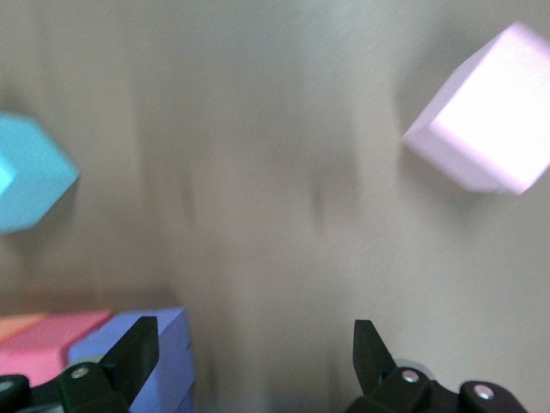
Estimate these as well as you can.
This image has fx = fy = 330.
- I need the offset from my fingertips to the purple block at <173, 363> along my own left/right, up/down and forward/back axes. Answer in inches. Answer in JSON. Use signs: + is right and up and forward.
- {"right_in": -2.6, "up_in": -2.1, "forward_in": 2.7}
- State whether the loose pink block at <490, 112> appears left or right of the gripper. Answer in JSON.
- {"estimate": "right"}
